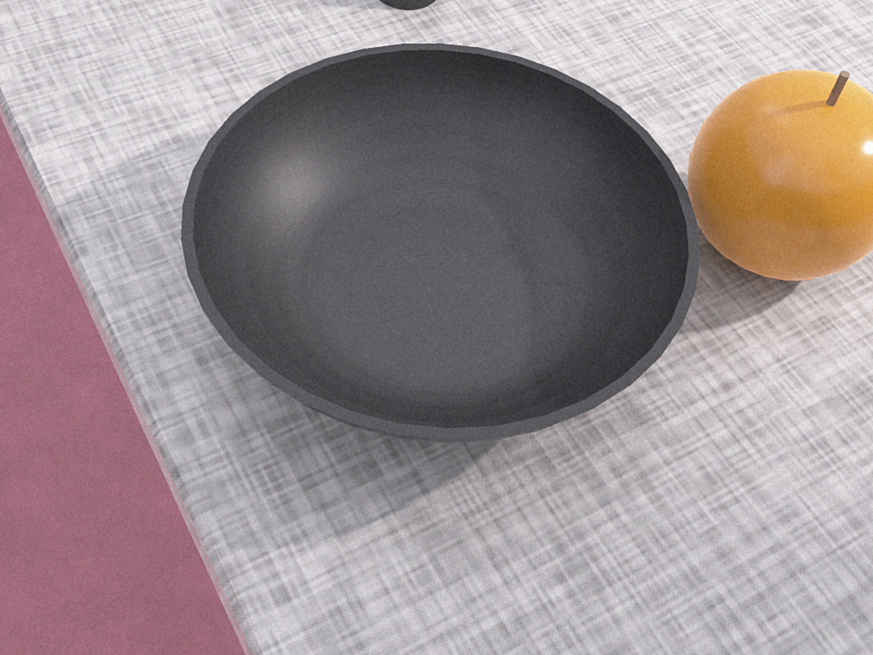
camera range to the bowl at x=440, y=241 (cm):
31.4
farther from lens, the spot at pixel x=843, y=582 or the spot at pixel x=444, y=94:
spot at pixel x=444, y=94
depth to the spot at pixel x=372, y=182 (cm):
32.2
